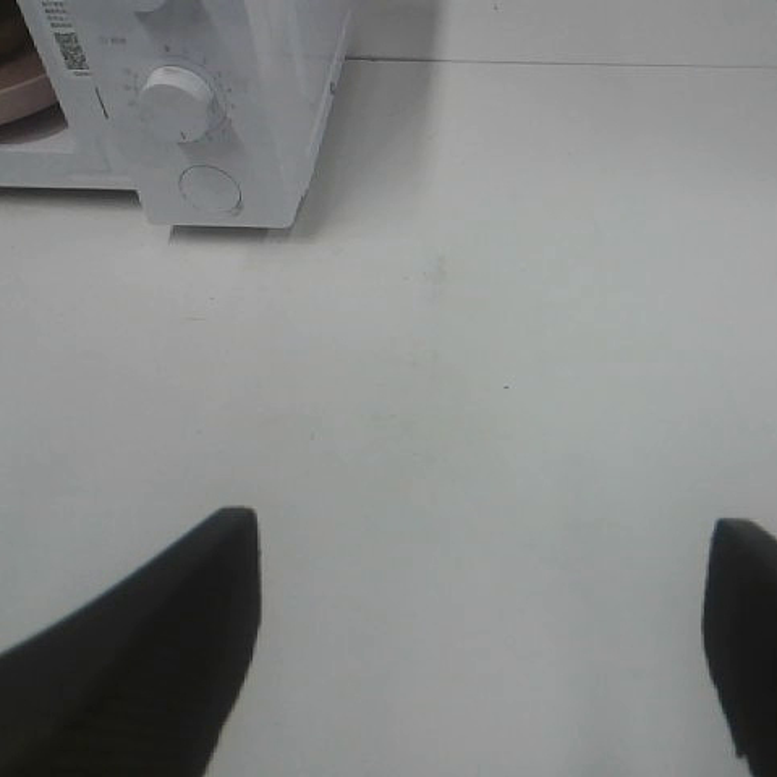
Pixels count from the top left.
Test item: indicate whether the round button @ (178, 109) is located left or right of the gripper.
left
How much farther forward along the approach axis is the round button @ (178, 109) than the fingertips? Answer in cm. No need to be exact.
35 cm
